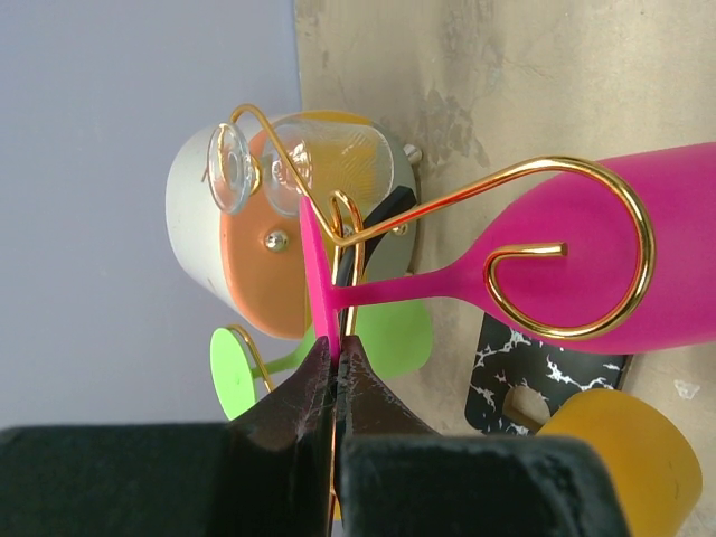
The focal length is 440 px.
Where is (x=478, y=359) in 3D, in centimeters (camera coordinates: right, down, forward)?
(12.7, 9.7, 48.1)

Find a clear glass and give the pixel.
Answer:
[241,168]

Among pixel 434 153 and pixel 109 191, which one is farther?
pixel 109 191

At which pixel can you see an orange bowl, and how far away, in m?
[615,448], 0.234 m

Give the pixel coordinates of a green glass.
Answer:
(386, 336)

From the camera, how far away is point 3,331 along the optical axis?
496 millimetres

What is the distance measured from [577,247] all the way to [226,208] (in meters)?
0.206

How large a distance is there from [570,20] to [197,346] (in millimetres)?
595

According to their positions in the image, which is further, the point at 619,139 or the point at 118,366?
the point at 118,366

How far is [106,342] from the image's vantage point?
0.562m

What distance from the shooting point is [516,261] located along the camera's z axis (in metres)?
0.151

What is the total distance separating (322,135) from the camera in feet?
0.959

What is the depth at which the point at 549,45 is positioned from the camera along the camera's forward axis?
1.270 feet

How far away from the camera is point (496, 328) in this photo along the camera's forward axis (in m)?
0.457

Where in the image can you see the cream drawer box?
[190,213]

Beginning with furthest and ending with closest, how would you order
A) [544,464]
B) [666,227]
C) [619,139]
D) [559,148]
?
[559,148]
[619,139]
[666,227]
[544,464]

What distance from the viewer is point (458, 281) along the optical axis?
157 millimetres

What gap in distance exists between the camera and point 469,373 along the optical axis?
519 mm

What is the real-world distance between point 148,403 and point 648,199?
637 millimetres

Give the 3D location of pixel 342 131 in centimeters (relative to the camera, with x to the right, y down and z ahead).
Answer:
(-1.5, -9.9, 30.6)

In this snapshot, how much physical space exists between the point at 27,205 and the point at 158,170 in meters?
0.154
